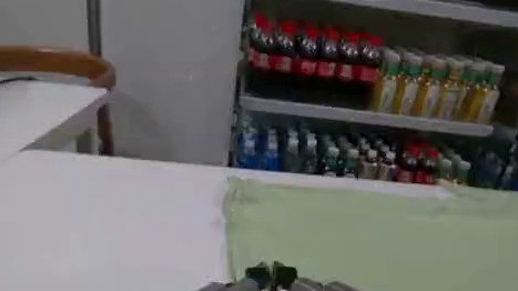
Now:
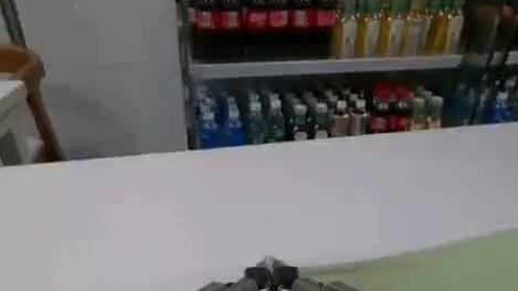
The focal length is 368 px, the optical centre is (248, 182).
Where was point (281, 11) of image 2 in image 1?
[330, 62]
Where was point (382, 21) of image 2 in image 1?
[420, 85]
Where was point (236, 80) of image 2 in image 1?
[280, 116]
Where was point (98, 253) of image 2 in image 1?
[169, 226]
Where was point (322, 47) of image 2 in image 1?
[362, 99]
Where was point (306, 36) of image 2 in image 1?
[349, 87]
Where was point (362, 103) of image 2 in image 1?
[391, 155]
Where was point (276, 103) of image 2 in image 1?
[312, 142]
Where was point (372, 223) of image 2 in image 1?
[369, 244]
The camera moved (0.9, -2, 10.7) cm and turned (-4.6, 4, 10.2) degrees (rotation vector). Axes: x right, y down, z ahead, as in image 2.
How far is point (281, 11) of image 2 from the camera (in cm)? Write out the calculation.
In image 1: (330, 62)
Lens distortion: small
Corrected for the turn = (330, 62) rotated by (4.6, -4, -10.2) degrees = (280, 19)
Disparity in y = 19 - 11 = 8 px, too small to triangulate
Depth by eye: about 105.2 cm
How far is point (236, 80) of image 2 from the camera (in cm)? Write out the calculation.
In image 1: (280, 116)
Lens distortion: small
Corrected for the turn = (280, 116) rotated by (4.6, -4, -10.2) degrees = (240, 83)
Disparity in x = 240 - 236 = 4 px, too small to triangulate
Depth by eye: about 130.6 cm
